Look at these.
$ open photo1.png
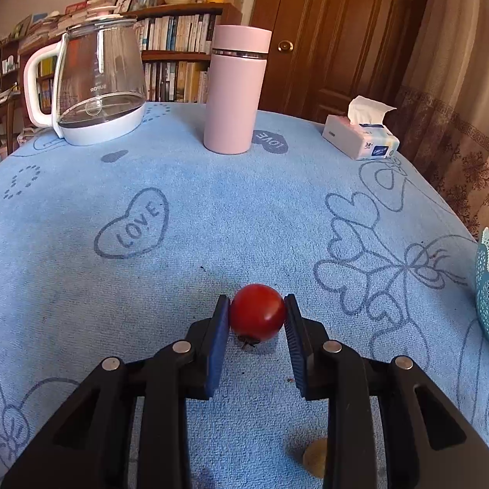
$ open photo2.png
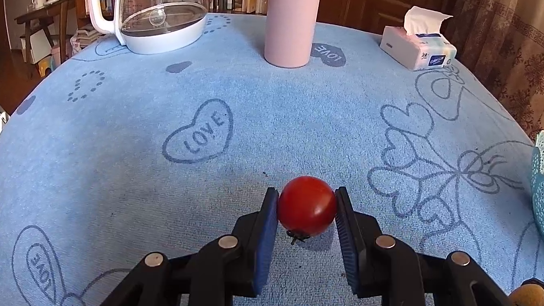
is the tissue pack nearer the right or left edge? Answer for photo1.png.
Right.
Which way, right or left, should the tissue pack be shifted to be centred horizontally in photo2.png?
Left.
